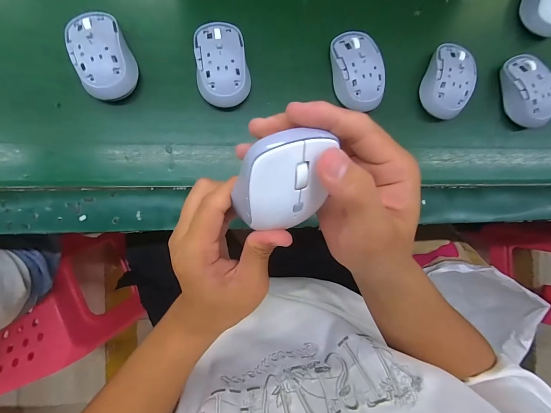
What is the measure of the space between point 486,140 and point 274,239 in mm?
375

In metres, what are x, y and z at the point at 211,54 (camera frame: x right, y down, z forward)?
(-0.073, -0.173, 0.313)

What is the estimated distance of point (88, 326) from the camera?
642mm

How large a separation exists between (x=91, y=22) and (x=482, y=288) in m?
0.92

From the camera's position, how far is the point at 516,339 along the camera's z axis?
2.070 feet

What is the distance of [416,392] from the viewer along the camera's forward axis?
22.7cm

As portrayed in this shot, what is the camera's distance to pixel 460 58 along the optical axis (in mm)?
352

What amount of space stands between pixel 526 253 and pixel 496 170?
1.17 meters

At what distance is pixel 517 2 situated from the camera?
0.39 m

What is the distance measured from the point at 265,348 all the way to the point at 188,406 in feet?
0.33

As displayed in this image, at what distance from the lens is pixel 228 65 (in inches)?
12.39

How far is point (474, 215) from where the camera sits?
382 millimetres

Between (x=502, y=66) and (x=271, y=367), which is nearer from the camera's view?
(x=271, y=367)

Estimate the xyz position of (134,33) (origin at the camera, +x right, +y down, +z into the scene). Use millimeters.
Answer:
(-614, -752, 1190)

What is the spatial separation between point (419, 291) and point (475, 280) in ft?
2.03

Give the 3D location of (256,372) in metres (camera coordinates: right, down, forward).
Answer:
(-0.022, 0.185, 0.306)

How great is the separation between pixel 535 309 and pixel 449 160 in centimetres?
50.7

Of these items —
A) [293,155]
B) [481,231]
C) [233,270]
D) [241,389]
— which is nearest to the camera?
[293,155]

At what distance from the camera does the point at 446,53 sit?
1.175 ft

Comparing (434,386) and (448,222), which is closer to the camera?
(434,386)

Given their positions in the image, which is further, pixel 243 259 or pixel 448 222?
pixel 448 222

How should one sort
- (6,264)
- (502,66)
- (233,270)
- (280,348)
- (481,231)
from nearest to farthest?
(233,270) < (280,348) < (502,66) < (6,264) < (481,231)

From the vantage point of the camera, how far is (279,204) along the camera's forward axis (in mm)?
165
